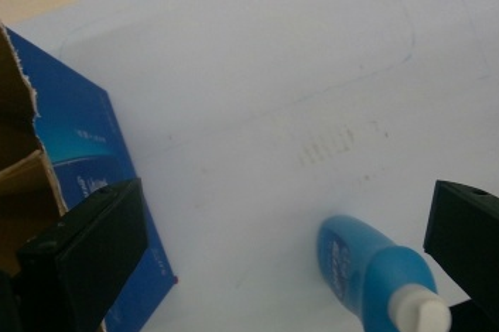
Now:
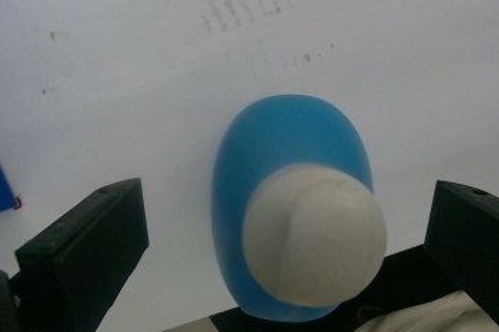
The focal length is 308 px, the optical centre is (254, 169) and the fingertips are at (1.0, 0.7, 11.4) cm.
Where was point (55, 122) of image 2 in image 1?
[203, 226]
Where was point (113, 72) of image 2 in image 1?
[241, 192]
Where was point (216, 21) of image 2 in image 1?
[307, 158]
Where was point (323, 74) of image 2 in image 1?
[377, 186]
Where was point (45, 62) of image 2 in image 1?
[198, 188]
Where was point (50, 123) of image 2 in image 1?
[199, 227]
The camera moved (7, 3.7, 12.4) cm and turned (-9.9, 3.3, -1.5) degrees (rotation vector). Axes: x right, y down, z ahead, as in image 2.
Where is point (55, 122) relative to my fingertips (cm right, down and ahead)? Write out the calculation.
Match in image 1: (203, 226)
Lens distortion: small
With the camera's turn undone = (203, 226) rotated by (9.9, -3.3, 1.5) degrees = (185, 171)
Shift in x = 185 − 55 = 130 px
Pixels from centre = 185 − 254 = -69 px
Depth = (focal length × move right − pixels from centre × move ahead) ÷ shift = (308 × 7 − (-69) × 12.4) ÷ 130 = (2156 − (-855.6)) ÷ 130 = 3011.6 ÷ 130 = 23.2 cm
Right of the camera = (x − centre x) × depth ÷ focal length = (55 − 254) × 23.2 ÷ 308 = -15.0 cm
Down from the camera = (y − centre y) × depth ÷ focal length = (122 − 169) × 23.2 ÷ 308 = -3.5 cm
From the fingertips = (right, down, depth) − fingertips = (-15.0, -3.5, 23.2) − (1.0, 0.7, 11.4) = (-16.0, -4.2, 11.8) cm
If I closed now, would that point be between the fingertips? no
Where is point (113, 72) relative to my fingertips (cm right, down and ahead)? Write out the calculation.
Match in image 1: (241, 192)
Lens distortion: small
With the camera's turn undone = (241, 192) rotated by (9.9, -3.3, 1.5) degrees = (223, 138)
Shift in x = 223 − 113 = 110 px
Pixels from centre = 223 − 254 = -31 px
Depth = (focal length × move right − pixels from centre × move ahead) ÷ shift = (308 × 7 − (-31) × 12.4) ÷ 110 = (2156 − (-384.4)) ÷ 110 = 2540.4 ÷ 110 = 23.1 cm
Right of the camera ≈ -10.7 cm
Down from the camera ≈ -7.4 cm
From the fingertips = (right, down, depth) − fingertips = (-10.7, -7.4, 23.1) − (1.0, 0.7, 11.4) = (-11.7, -8.1, 11.7) cm
If I closed now, would that point be between the fingertips? no
